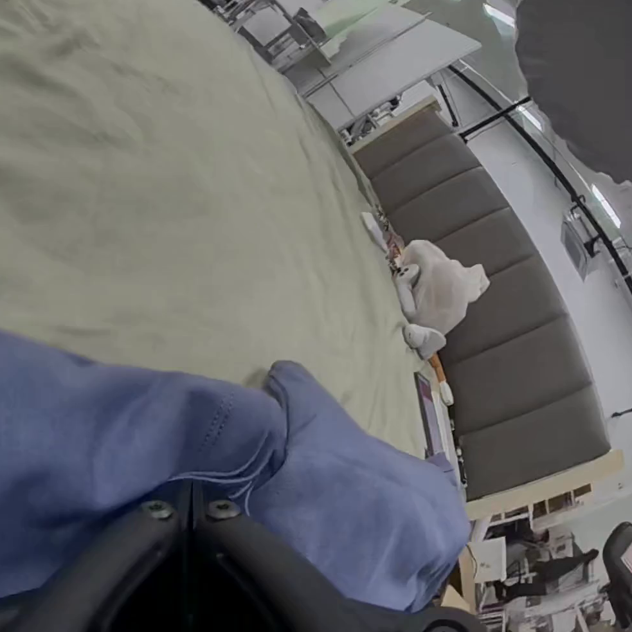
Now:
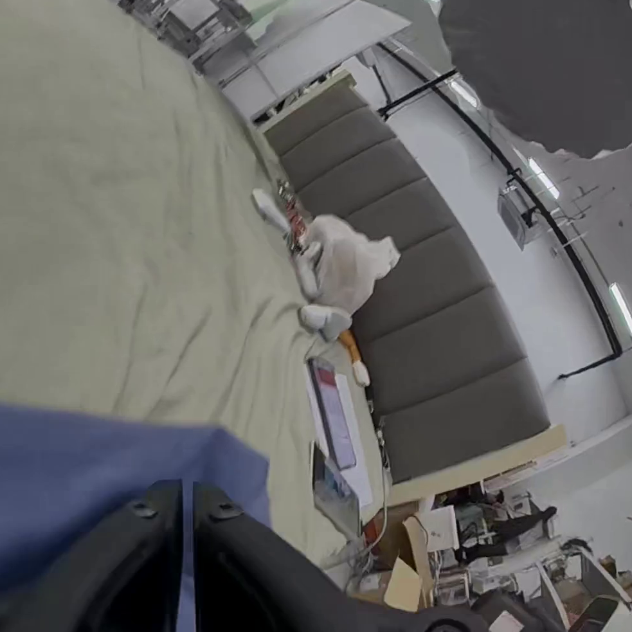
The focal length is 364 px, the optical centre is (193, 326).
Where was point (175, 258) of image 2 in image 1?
[332, 271]
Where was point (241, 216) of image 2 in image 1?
[360, 235]
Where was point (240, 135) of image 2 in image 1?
[341, 156]
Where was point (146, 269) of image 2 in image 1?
[319, 279]
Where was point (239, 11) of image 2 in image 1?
[313, 28]
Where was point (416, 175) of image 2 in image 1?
[501, 204]
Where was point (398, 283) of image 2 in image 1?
[482, 308]
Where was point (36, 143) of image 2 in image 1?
[229, 153]
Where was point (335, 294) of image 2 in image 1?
[431, 315]
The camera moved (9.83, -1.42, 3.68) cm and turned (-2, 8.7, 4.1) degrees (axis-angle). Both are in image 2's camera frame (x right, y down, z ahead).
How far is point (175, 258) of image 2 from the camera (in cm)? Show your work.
Same point in image 1: (332, 271)
Lens distortion: too large to triangulate
Depth ≈ 33.0 cm
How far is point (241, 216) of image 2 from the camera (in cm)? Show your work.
Same point in image 1: (360, 235)
Lens distortion: too large to triangulate
Depth ≈ 53.1 cm
